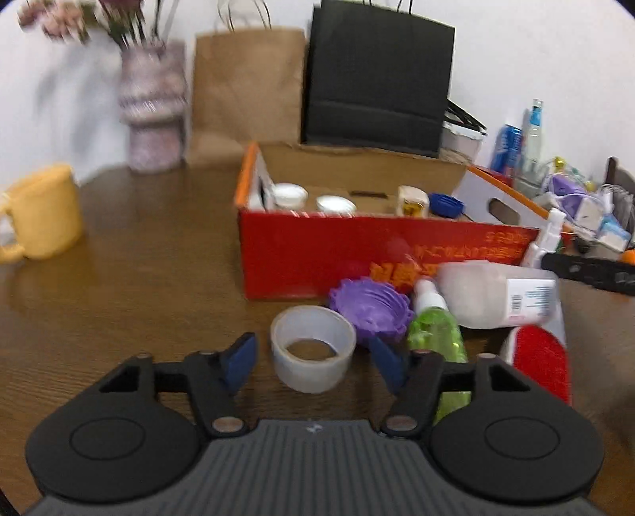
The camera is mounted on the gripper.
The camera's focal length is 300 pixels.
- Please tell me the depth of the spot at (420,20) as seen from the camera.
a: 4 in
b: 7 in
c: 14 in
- c
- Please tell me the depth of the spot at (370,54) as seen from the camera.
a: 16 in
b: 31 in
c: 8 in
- a
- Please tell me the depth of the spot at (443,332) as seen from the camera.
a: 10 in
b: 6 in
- b
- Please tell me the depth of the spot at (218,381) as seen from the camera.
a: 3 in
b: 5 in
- a
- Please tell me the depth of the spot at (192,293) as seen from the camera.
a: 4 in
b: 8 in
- b
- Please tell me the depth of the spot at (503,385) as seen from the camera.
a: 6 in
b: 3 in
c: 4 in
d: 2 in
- b
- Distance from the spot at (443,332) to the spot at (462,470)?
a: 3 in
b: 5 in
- b
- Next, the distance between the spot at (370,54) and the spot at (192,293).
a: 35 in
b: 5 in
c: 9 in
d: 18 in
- d
